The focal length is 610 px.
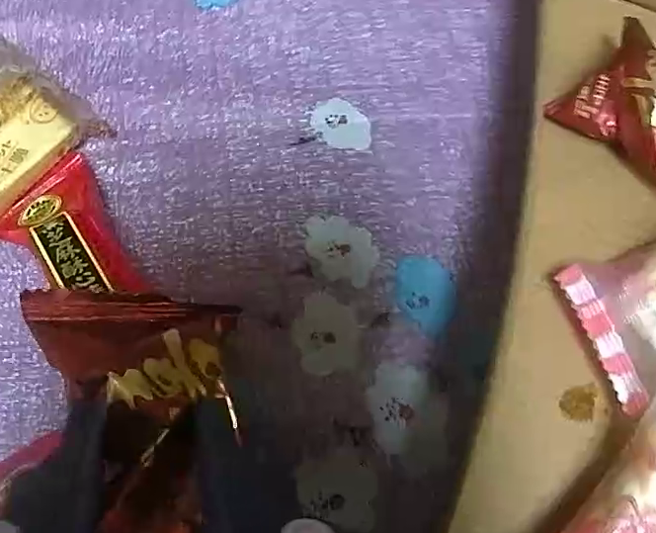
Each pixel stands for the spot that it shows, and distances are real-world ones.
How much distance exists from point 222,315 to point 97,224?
40 mm

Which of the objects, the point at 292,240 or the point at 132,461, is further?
the point at 292,240

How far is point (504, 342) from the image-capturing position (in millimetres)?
120

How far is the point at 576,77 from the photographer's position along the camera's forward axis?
184mm

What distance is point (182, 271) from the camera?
0.158m

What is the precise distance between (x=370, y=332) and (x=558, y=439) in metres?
0.058

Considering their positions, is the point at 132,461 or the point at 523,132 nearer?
the point at 132,461

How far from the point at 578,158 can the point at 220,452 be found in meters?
0.138

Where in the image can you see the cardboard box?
(540, 207)

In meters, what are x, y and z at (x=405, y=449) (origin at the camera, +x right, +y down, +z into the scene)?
(0.021, 0.044, 0.145)

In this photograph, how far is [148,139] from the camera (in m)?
0.171

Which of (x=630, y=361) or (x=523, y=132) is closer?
(x=630, y=361)

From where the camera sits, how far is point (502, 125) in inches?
7.14

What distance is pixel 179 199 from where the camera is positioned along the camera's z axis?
165 mm

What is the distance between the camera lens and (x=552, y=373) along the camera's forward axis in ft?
0.496

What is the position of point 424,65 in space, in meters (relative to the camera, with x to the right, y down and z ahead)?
(0.034, -0.063, 0.188)

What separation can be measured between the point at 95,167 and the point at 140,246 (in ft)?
0.098

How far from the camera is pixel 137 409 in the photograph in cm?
11.6

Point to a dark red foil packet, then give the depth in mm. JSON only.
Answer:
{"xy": [145, 375], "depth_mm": 121}
